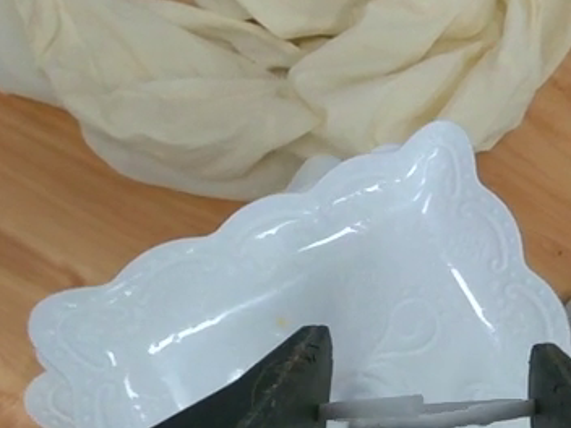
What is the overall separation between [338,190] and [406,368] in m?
0.061

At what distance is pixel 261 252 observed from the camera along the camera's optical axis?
219 millimetres

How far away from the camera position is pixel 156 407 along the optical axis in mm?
209

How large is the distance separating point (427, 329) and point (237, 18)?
12.90 inches

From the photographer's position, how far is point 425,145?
228mm

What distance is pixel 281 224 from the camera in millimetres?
221

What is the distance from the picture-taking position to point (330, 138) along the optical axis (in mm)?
433

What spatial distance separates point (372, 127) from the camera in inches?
16.65

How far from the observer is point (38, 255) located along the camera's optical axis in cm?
48.1

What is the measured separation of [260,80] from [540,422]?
15.56 inches

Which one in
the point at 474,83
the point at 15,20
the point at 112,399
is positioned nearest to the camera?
the point at 112,399

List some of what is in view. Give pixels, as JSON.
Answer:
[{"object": "thin white handle", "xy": [424, 414]}]

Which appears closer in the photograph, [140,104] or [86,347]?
[86,347]

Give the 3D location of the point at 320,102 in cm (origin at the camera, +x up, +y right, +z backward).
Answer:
(6.6, 2.3, -43.0)

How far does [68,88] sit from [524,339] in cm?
34.4

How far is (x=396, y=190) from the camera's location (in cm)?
22.3

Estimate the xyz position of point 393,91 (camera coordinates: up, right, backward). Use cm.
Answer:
(7.4, 6.6, -42.6)

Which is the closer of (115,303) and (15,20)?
(115,303)
